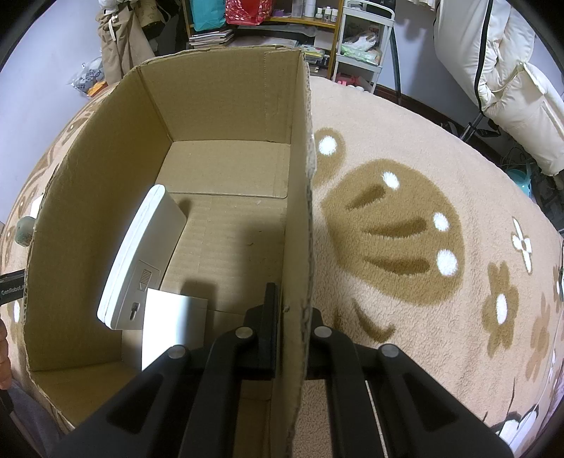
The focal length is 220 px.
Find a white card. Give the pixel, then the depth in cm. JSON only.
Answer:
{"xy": [172, 324], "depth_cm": 10.3}

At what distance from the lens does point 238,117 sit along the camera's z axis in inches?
7.23

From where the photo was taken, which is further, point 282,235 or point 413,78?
point 413,78

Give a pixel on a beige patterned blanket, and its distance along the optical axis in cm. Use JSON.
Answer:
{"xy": [423, 218], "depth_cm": 19.3}

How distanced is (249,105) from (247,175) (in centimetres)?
6.8

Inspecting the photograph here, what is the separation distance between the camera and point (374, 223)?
189mm

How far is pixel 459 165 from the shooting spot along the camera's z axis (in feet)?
0.776

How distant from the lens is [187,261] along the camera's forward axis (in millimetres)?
169

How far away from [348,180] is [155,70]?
0.211 m

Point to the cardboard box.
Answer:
(299, 197)

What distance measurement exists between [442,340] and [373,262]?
0.359 ft

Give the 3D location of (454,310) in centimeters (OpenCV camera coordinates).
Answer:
(17.2, 7.5, 15.4)

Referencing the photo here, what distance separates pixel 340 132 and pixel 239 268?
0.198 m

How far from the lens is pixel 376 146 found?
23.2cm

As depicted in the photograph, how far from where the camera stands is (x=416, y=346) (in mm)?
145

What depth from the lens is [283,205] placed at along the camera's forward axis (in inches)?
7.51

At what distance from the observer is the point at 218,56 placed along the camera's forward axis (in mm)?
120

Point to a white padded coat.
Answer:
(494, 64)

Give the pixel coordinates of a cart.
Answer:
(359, 39)

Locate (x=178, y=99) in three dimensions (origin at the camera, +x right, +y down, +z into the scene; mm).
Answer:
(-95, -126, 158)

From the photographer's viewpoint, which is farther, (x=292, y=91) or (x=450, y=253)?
(x=450, y=253)

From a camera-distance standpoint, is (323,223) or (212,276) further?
(323,223)
